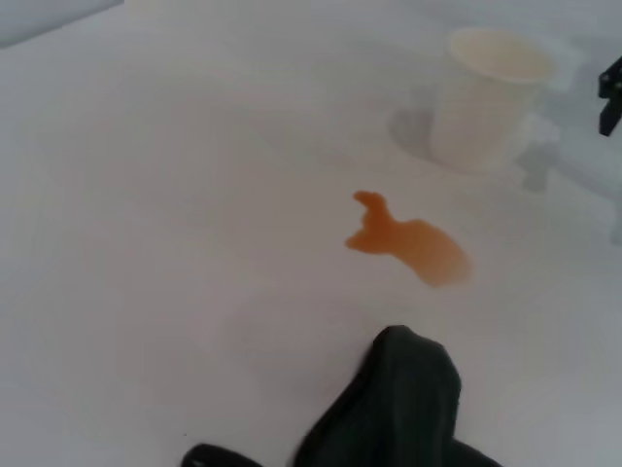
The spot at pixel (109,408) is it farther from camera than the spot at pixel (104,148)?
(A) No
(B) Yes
(A)
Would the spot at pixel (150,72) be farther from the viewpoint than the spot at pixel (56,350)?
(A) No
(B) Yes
(B)
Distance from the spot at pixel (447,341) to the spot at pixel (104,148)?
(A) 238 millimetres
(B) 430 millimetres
(A)
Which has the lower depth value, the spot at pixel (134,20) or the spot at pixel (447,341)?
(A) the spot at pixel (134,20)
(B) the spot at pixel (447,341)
(B)
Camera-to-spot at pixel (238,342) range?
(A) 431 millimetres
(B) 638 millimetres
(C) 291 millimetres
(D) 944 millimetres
(C)
